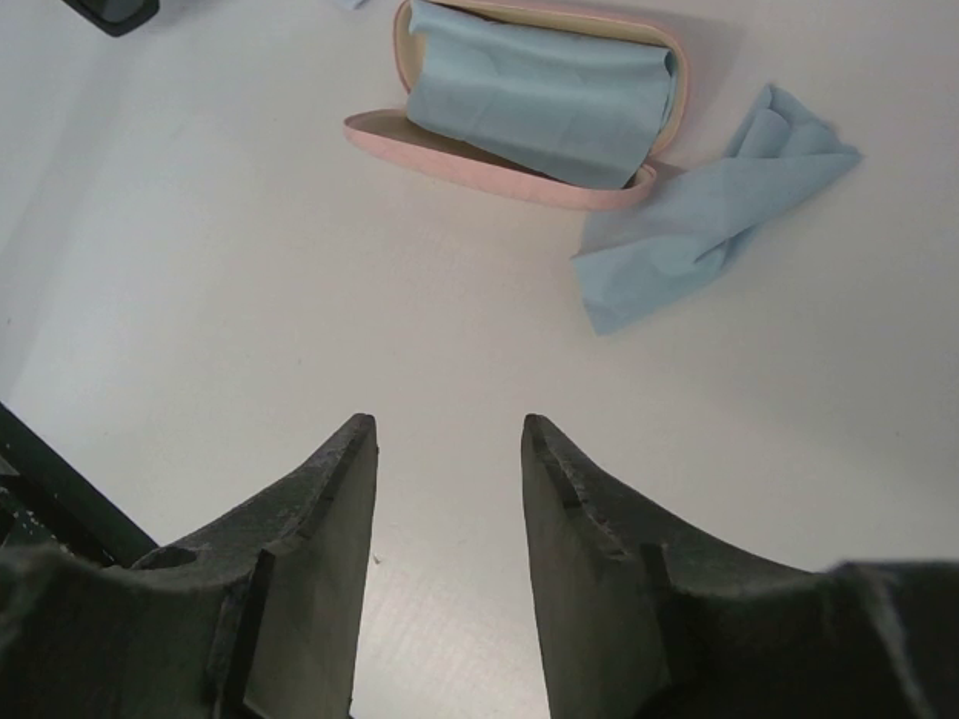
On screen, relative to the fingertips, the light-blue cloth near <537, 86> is higher.
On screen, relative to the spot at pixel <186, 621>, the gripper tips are higher.
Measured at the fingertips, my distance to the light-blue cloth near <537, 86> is 23.7 centimetres.
